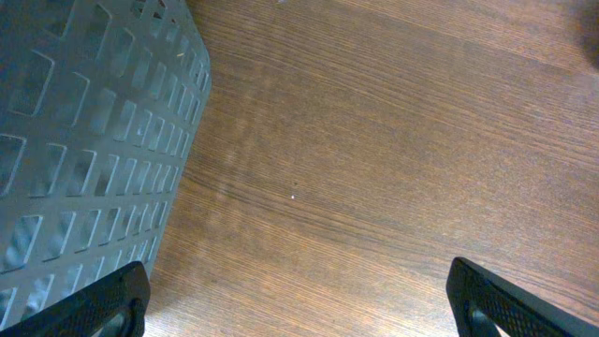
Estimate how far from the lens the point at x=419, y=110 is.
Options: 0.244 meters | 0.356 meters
0.356 meters

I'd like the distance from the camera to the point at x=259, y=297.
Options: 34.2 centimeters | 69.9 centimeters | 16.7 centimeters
34.2 centimeters

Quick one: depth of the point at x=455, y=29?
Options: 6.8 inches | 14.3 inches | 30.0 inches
14.3 inches

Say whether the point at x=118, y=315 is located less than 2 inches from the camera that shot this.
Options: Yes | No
No

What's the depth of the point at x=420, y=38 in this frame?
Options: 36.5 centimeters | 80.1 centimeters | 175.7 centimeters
36.5 centimeters

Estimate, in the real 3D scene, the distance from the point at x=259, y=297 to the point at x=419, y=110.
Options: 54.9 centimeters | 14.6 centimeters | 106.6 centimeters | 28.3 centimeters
28.3 centimeters

